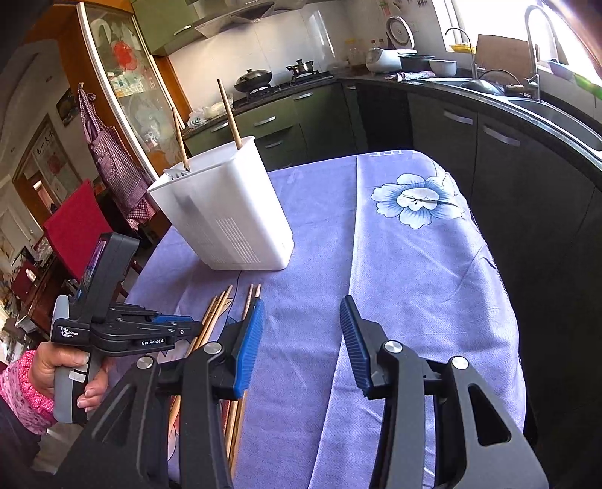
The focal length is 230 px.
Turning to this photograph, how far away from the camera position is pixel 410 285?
0.221 metres

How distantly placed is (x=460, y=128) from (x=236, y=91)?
77.06 inches

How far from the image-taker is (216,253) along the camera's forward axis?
29.5 centimetres

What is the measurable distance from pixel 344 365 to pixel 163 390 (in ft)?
0.538

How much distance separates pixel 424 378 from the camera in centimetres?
6.5

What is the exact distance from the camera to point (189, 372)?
6.3cm

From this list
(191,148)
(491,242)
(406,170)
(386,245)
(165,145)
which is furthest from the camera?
(191,148)

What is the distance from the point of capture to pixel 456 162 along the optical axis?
2.050 feet

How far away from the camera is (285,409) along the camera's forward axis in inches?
6.77

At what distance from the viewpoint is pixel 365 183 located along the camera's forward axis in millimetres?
374

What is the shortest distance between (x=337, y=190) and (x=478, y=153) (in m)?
0.519

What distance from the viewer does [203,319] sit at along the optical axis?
0.272 meters

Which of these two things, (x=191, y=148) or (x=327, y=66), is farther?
(x=327, y=66)

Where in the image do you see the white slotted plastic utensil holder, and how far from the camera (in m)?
(225, 210), 0.229 m

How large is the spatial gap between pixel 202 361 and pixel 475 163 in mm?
804

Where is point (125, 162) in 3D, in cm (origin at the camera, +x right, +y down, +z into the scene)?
(-98.2, -48.9, 97.3)

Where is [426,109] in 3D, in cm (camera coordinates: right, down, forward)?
(47.4, -51.7, 65.3)

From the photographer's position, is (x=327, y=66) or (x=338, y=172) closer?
(x=338, y=172)
